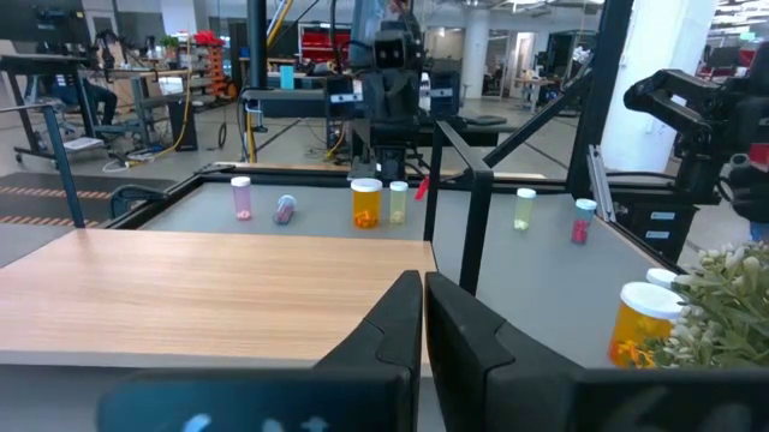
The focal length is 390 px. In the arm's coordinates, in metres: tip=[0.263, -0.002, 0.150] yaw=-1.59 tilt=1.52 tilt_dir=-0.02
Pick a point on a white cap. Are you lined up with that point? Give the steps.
White cap: at (653, 300)
Spot straight below the gripper: below the image
Gap right in the image ~ 0.206 m
Gap up in the image ~ 0.165 m
Image right, in the arm's axes = (cos(yaw), sin(yaw)) = (cos(-1.59), sin(-1.59)) = (-0.019, -1.000)
Image up, in the arm's axes = (-sin(yaw), cos(yaw)) = (1.000, -0.019)
Move = gap right * image right + gap up * image up = 0.206 * (-0.019, -1.000) + 0.165 * (1.000, -0.019) = (0.161, -0.209) m
Target = tip + move = (0.263, -0.002) + (0.161, -0.209) = (0.424, -0.211) m
Length of the move = sqrt(0.161**2 + (-0.209)**2) = 0.264 m
Lined up (within 0.02 m)? 0.264 >= 0.02, so no
